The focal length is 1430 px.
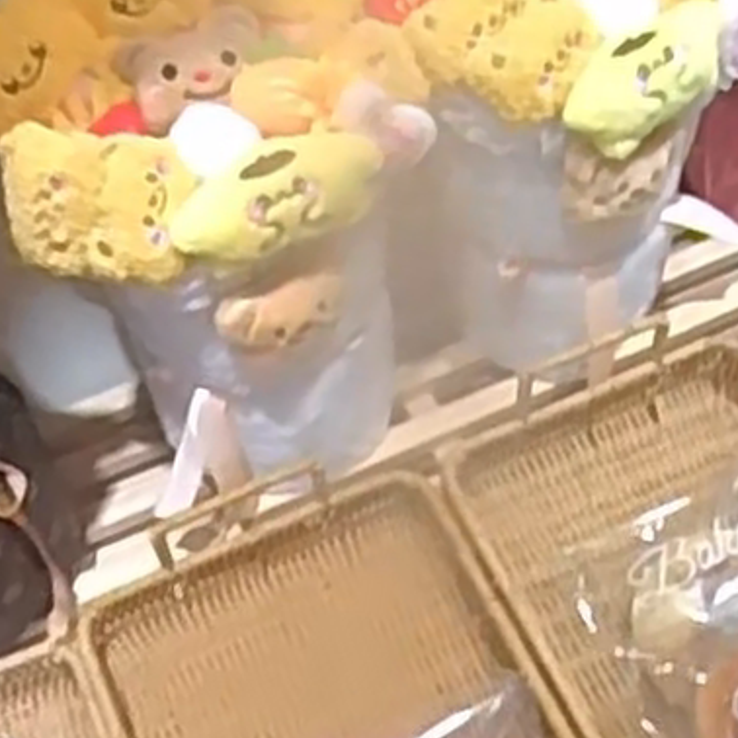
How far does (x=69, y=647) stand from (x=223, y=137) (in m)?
0.292

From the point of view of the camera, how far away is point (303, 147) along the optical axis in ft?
2.214

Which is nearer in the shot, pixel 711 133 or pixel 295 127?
pixel 295 127

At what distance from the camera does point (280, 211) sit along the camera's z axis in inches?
26.12

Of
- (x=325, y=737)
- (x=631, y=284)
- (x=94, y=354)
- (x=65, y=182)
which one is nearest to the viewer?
(x=65, y=182)

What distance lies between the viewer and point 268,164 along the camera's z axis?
664 millimetres

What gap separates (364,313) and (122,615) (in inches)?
8.24

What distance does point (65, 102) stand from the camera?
707 mm

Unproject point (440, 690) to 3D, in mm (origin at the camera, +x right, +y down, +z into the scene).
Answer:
(38, 171, 765)

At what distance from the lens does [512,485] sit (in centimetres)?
81.5

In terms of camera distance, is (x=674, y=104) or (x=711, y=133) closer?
(x=674, y=104)

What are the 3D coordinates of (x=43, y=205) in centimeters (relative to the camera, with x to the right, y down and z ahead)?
(-14.8, -7.5, 66.7)

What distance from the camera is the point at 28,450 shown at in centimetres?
79.4

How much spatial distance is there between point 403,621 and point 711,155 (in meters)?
0.377

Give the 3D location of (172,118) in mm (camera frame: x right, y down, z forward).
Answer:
(-95, -122, 701)

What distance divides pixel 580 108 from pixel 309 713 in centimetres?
34.6

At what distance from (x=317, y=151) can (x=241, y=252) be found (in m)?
0.060

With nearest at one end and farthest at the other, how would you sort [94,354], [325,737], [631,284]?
[325,737]
[631,284]
[94,354]

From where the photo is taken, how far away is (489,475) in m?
0.814

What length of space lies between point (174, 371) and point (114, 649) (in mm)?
151

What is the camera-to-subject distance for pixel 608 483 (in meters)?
0.823

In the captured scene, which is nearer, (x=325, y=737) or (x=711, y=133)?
(x=325, y=737)

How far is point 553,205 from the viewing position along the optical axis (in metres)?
0.782
